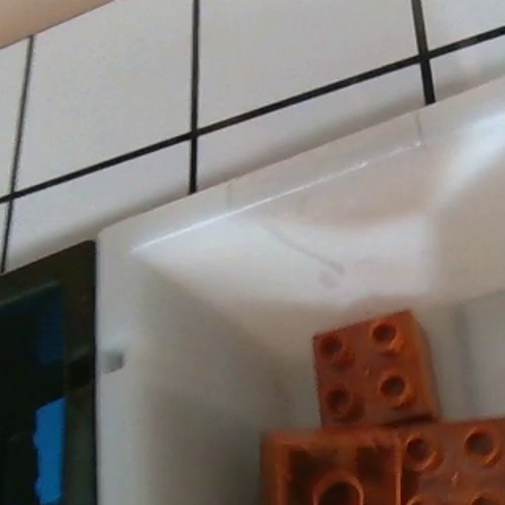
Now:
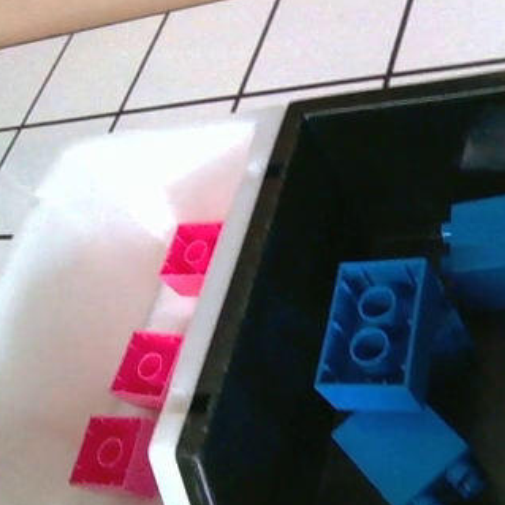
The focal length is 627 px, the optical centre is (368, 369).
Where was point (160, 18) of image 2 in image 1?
out of view
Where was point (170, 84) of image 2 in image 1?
out of view
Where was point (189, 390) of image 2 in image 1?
out of view
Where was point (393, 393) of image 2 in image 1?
out of view
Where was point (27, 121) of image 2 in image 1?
out of view
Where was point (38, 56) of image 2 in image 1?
out of view
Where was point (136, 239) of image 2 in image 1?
out of view
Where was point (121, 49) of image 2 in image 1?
out of view
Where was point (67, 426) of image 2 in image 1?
out of view
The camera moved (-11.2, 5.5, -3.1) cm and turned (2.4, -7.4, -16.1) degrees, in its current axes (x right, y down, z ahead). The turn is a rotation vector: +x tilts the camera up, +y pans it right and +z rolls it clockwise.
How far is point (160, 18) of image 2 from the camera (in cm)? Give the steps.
Same point in image 1: out of view, so can't triangulate
Depth: about 45.8 cm
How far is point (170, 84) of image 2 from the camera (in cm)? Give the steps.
Same point in image 1: out of view, so can't triangulate
Depth: about 41.6 cm
